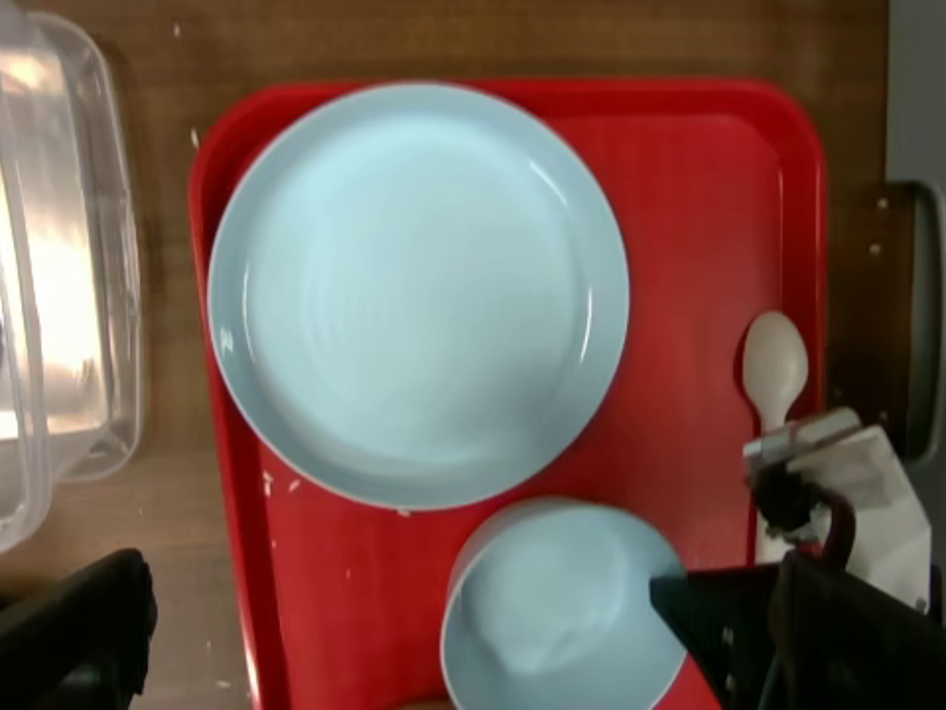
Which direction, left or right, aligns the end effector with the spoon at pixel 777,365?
right
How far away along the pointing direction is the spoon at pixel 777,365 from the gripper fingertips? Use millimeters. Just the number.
227
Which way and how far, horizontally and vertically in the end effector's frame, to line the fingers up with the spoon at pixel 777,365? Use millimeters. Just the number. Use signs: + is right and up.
162, -78
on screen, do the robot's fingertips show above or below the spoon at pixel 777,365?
below
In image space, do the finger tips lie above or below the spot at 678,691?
above
